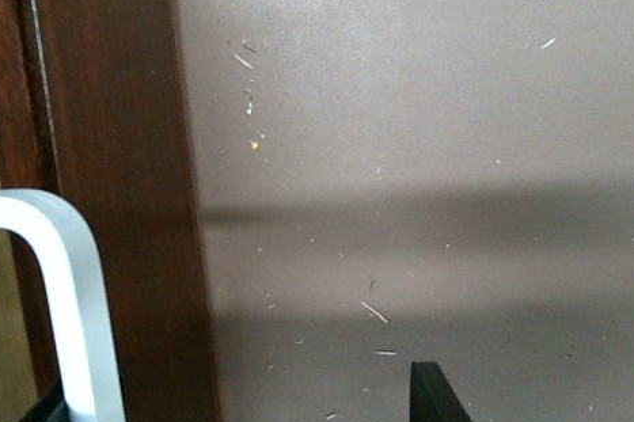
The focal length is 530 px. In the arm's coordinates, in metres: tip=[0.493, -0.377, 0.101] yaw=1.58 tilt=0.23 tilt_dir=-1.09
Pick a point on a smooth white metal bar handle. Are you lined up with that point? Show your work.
Smooth white metal bar handle: pixel (73, 342)
Spot straight below the gripper: (311, 266)
Gap right in the image ≈ -0.031 m
Gap up in the image ≈ 0.034 m, after correcting for the viewing angle (in raw pixels, the point is below the landing spot)
Image right, in the arm's axes = (cos(yaw), sin(yaw)) = (cos(1.58), sin(1.58)) = (-0.009, 1.000)
Image up, in the arm's axes = (-sin(yaw), cos(yaw)) = (-1.000, -0.009)
Move = gap right * image right + gap up * image up = -0.031 * (-0.009, 1.000) + 0.034 * (-1.000, -0.009) = (-0.034, -0.031) m
New position = tip + move = (0.493, -0.377) + (-0.034, -0.031) = (0.459, -0.408) m
Distance to move = sqrt((-0.034)^2 + (-0.031)^2) = 0.046 m
Lined up (within 0.02 m)? 0.046 >= 0.02, so no
